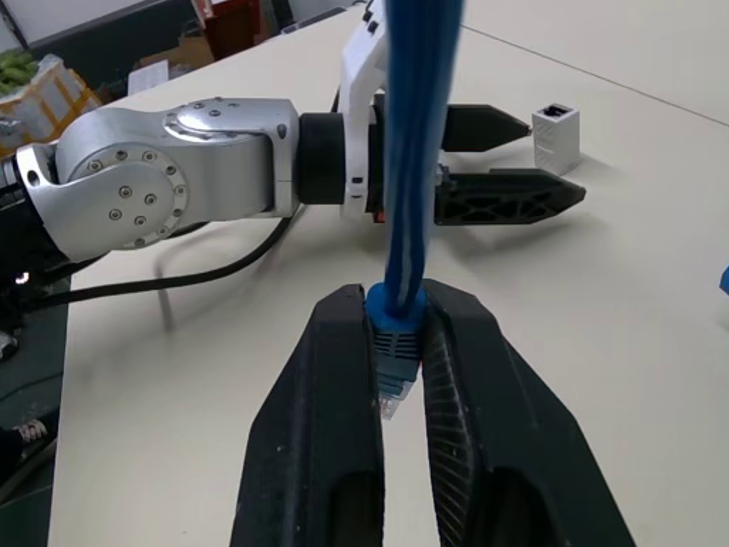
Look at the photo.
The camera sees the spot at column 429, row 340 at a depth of 84 millimetres.
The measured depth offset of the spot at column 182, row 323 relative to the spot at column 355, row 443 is 240 millimetres.
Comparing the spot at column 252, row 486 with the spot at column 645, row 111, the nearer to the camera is the spot at column 252, row 486.
